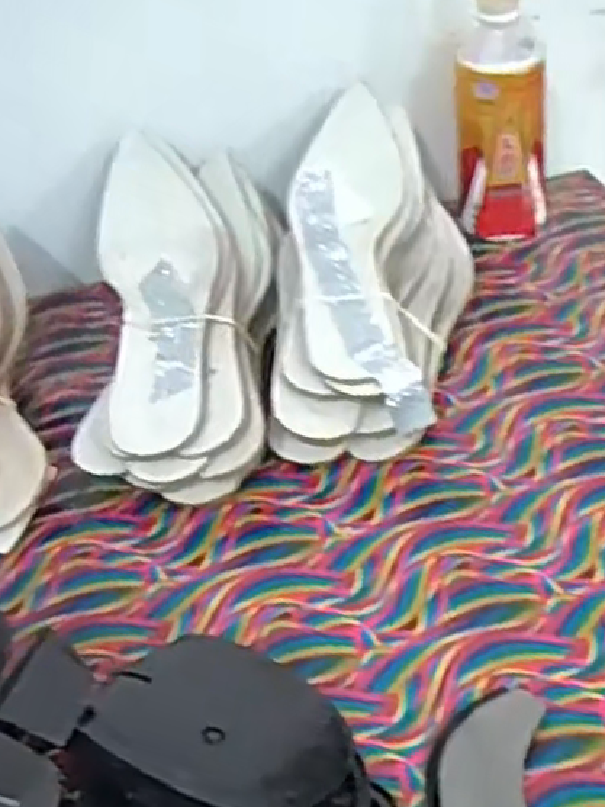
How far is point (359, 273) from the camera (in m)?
0.631
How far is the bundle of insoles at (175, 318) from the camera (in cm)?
66.6
